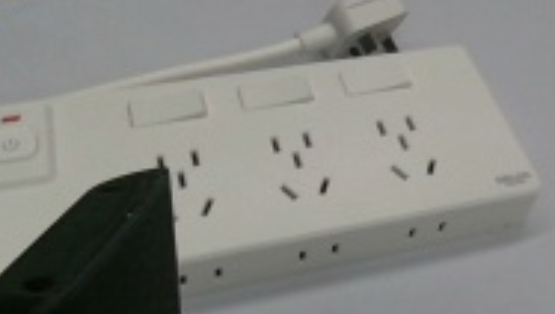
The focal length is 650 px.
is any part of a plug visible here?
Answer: yes, at the top
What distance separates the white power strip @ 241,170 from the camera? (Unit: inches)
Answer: 9.8 inches
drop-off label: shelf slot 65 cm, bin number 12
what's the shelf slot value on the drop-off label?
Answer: the shelf slot value is 65 cm.
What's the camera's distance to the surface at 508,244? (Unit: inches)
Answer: 10.1 inches
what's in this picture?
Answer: a white multi-outlet strip with its cord and plug lies on a pale surface, with a dark gripper part poking in at the lower left.
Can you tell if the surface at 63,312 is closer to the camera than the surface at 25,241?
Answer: Yes
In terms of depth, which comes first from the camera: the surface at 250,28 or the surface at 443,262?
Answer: The surface at 443,262
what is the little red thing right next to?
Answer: the button with the power symbol
